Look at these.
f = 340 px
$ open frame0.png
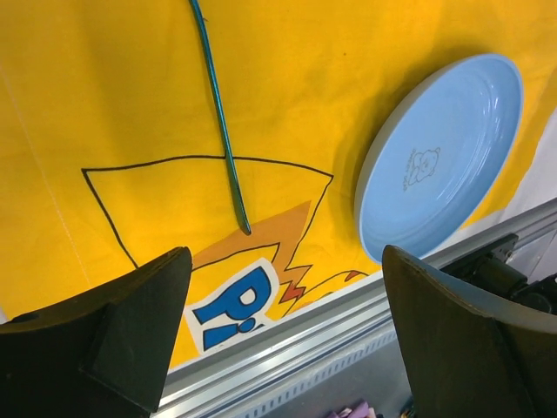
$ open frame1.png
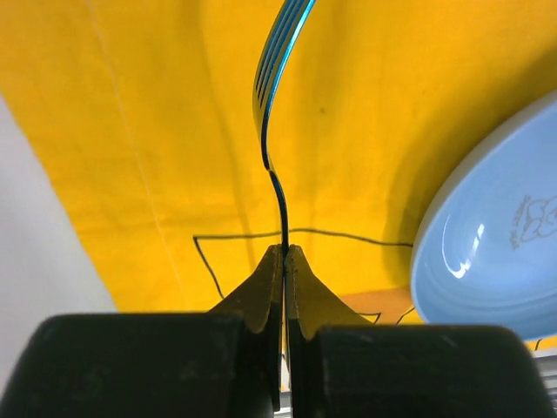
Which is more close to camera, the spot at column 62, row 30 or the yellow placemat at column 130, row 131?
The spot at column 62, row 30.
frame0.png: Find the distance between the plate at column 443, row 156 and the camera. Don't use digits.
Thirteen inches.
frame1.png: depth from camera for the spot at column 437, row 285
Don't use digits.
Nine inches.
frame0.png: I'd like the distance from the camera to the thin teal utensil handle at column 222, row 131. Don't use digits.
Eight inches.
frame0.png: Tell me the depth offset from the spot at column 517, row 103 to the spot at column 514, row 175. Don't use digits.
Five inches.
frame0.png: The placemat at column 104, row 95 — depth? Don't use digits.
Six inches.
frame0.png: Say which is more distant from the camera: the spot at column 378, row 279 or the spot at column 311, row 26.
The spot at column 378, row 279.
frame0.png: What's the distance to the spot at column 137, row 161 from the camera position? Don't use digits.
Seven inches.
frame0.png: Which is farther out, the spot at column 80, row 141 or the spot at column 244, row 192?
The spot at column 244, row 192.
